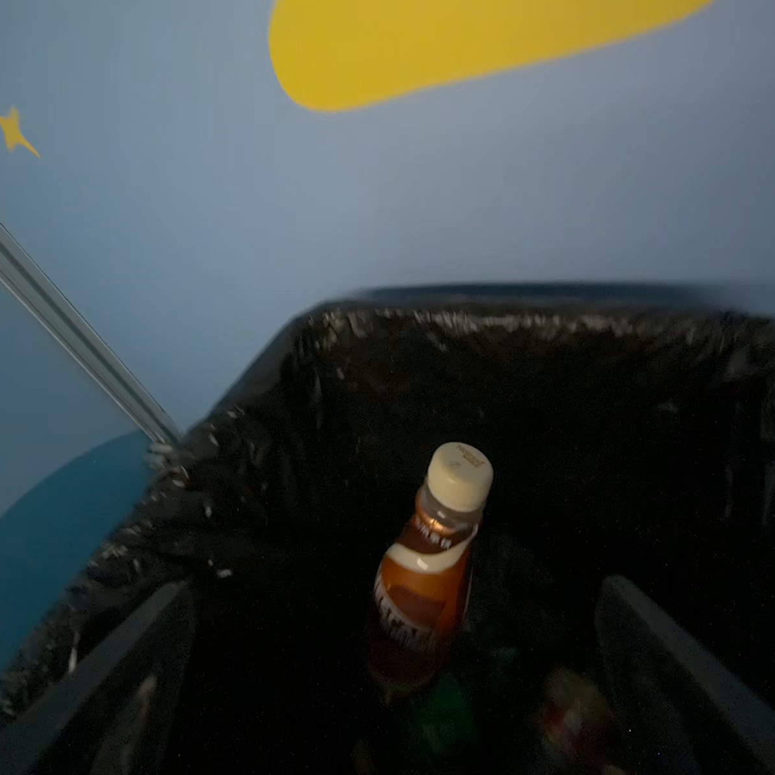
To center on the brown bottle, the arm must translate right.
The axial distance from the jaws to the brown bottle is 9.0 centimeters.
